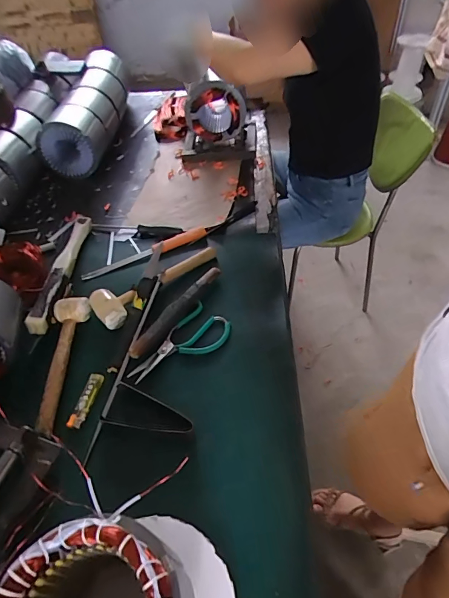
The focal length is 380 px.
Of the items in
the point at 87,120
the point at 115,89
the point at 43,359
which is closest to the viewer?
the point at 43,359

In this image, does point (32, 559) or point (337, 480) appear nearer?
point (32, 559)

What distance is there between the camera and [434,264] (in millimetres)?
1740

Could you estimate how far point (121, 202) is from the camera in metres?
1.02

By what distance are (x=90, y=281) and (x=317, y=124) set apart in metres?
0.83

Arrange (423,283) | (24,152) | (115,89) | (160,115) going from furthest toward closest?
(423,283), (160,115), (115,89), (24,152)

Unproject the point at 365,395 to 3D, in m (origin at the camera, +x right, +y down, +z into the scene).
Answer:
(0.510, 0.350, 1.378)

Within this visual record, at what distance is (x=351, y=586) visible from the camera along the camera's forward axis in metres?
1.06

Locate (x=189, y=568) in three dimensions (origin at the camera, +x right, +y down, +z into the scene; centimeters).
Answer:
(-4.0, 30.6, 43.4)

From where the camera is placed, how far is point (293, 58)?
2.996 ft

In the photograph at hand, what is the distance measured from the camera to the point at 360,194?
1.23 m

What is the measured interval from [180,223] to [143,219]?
0.329ft

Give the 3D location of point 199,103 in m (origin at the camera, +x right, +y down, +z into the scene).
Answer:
(-0.068, -0.540, 1.045)

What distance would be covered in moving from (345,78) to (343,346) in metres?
0.98

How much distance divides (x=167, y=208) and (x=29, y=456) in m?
0.64

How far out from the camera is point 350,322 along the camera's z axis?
5.491 ft

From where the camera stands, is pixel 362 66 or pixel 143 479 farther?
pixel 362 66

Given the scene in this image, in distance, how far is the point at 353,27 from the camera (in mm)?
906

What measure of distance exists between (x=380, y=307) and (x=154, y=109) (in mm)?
1252

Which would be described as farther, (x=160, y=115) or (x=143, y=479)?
(x=160, y=115)

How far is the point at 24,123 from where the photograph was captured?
1.05 m

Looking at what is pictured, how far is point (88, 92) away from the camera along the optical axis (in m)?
1.18

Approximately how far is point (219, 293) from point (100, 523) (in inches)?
18.55
